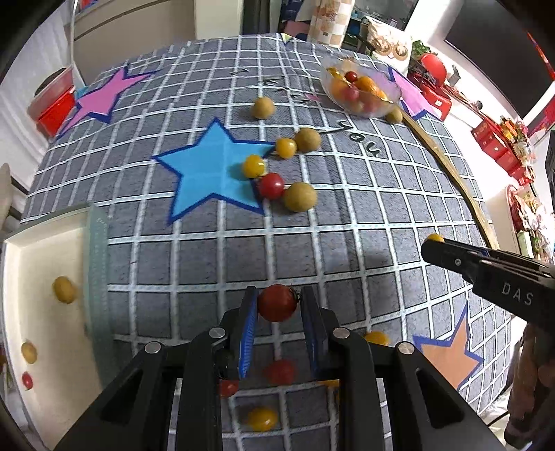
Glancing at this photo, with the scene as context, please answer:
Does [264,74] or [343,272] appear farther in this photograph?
[264,74]

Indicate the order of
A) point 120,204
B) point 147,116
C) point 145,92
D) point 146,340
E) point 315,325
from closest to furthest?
point 315,325 < point 146,340 < point 120,204 < point 147,116 < point 145,92

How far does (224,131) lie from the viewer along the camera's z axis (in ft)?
0.691

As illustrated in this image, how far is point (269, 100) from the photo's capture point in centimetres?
20.8

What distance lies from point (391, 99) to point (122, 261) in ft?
1.271

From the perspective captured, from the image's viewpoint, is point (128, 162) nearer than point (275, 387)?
No

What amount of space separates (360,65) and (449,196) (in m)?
0.249

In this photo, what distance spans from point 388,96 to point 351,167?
0.163m

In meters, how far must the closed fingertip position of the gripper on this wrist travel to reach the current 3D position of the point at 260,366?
0.065

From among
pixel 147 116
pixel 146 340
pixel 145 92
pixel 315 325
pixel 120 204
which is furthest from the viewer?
pixel 145 92

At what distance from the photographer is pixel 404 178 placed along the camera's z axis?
223mm

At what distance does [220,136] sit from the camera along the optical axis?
0.207 meters

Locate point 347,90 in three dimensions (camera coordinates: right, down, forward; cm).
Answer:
(8.5, -18.6, 21.5)

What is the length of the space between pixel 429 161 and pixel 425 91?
1377mm

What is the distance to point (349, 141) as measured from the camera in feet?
0.749

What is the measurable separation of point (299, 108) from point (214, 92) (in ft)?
0.396

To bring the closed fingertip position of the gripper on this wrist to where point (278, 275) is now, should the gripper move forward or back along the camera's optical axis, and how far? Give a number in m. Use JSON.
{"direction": "forward", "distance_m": 0.035}

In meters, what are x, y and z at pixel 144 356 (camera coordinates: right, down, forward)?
(-0.051, 0.045, 0.059)

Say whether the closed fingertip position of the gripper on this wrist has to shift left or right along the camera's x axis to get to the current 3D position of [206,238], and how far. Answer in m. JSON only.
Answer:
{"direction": "left", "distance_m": 0.059}

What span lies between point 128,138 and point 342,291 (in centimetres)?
29.3

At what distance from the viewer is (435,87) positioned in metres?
0.955

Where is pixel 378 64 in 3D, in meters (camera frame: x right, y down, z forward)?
(0.240, -0.416, 0.350)

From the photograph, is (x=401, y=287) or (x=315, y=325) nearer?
(x=315, y=325)

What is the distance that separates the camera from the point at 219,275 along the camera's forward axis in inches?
6.28

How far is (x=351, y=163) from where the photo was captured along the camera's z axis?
0.215m

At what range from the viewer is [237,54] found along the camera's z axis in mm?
290

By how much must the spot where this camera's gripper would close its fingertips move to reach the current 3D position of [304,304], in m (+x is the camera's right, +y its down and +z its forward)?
(0.013, 0.000, -0.025)
